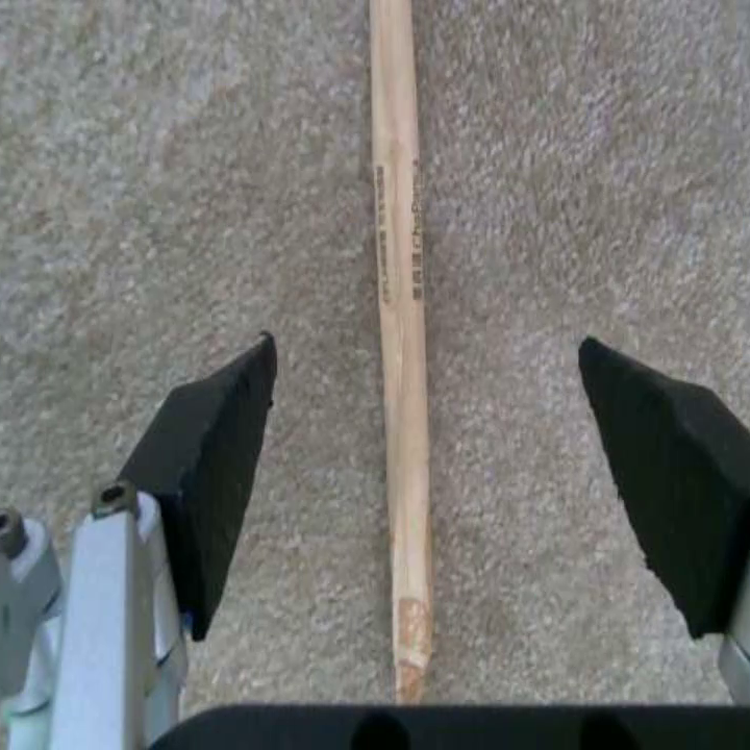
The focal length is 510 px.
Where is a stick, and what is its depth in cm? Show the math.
Position in the image: (395, 97)
Edge pixels: (382, 352), (425, 350)
Size in the image = √((425 − 382)² + (352 − 350)²) = 43 px
Real size ≈ 1.5 cm
Depth = focal length × real size / size in the image = 510 × 1.5 / 43 = 17.8 cm
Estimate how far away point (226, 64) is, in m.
0.17
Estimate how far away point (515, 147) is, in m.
0.19
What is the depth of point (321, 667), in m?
0.18
